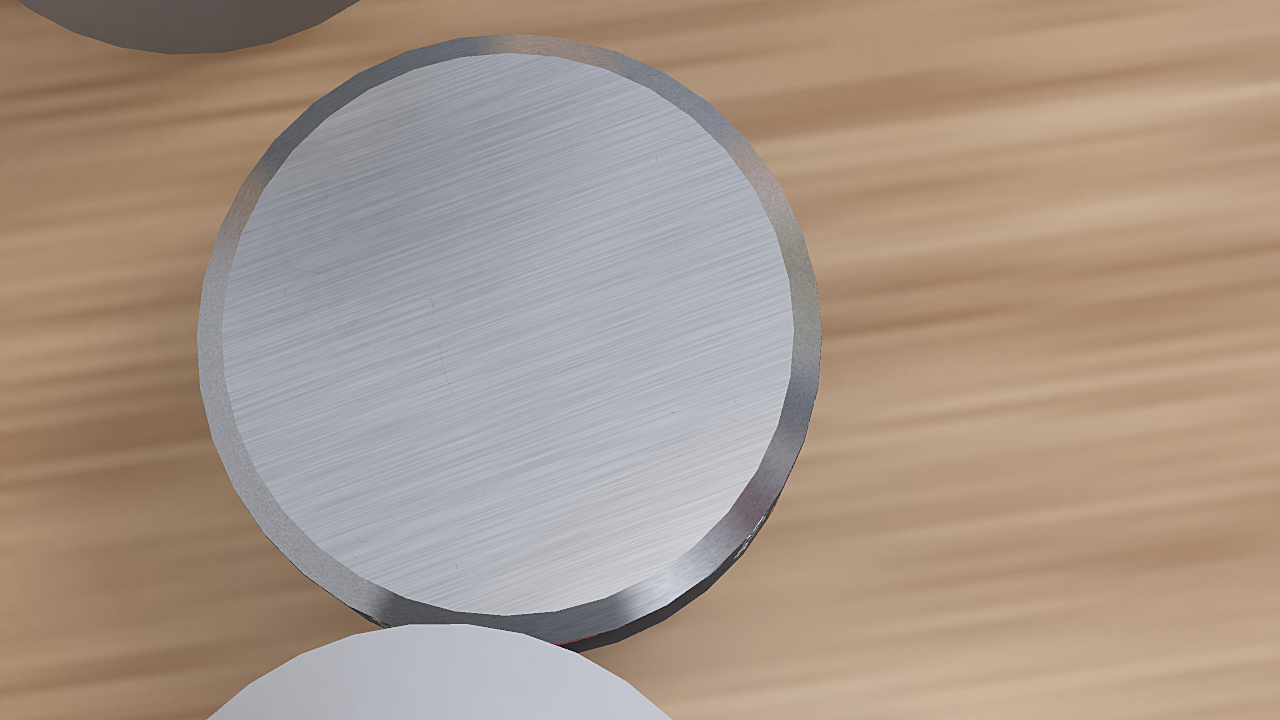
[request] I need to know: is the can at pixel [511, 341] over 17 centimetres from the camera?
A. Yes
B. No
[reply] A.
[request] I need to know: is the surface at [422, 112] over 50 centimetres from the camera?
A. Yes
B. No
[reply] B.
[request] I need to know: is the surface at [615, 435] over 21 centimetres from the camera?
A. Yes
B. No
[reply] A.
